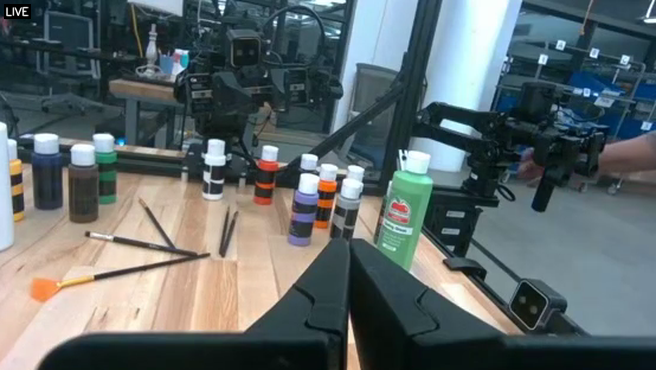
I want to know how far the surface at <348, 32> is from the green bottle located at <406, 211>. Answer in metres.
4.55
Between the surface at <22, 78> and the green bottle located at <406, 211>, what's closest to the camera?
green bottle located at <406, 211>
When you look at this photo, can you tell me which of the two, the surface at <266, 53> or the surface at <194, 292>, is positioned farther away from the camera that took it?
surface at <266, 53>
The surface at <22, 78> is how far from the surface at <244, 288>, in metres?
5.05
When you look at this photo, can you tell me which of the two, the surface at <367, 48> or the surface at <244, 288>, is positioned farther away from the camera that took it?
surface at <367, 48>
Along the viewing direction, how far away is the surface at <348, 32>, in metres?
4.62
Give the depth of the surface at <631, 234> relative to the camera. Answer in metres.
3.79
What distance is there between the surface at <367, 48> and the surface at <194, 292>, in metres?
4.67
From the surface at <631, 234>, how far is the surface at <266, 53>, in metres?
4.49
